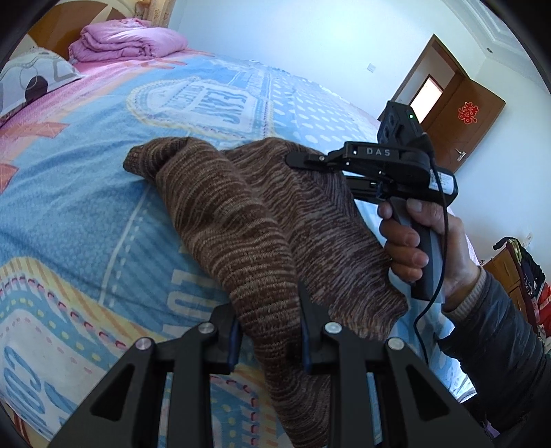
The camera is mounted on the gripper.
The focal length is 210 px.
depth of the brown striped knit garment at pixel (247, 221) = 11.2 cm
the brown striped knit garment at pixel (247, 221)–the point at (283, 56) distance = 228.2 cm
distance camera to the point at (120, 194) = 15.9 cm
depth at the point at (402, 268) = 17.1 cm
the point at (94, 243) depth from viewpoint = 12.4 cm
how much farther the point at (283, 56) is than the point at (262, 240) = 143.1 cm
